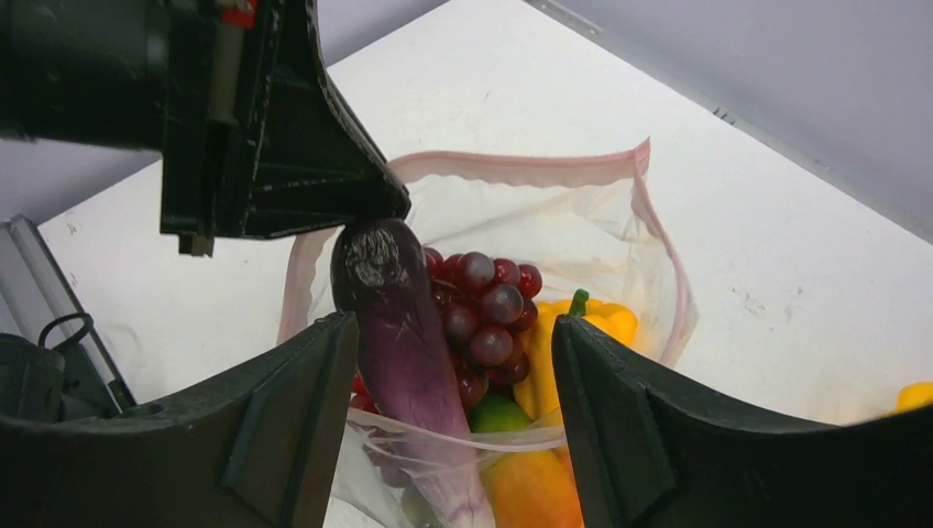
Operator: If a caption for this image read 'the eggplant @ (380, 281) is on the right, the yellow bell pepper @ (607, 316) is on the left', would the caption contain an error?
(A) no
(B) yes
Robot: B
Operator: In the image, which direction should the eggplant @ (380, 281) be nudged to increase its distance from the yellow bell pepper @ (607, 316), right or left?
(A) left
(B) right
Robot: A
